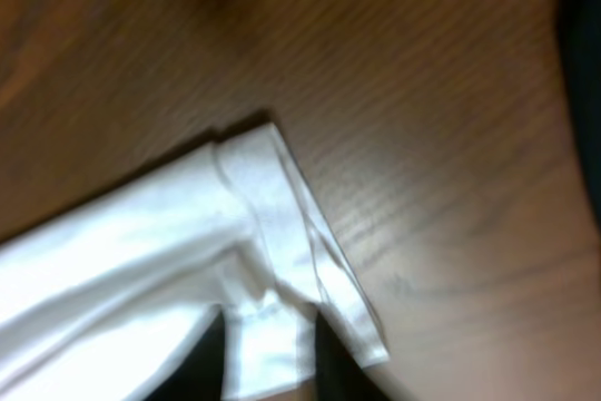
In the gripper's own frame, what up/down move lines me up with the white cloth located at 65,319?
7.1 centimetres down.

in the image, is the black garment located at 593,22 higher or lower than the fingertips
Higher.

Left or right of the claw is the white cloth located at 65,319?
Left.

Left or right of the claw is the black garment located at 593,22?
Right.

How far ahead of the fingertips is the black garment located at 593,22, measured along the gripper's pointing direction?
Around 7.0 centimetres.

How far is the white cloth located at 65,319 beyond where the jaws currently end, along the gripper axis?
Around 8.0 centimetres.

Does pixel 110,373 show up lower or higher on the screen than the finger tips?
Lower.

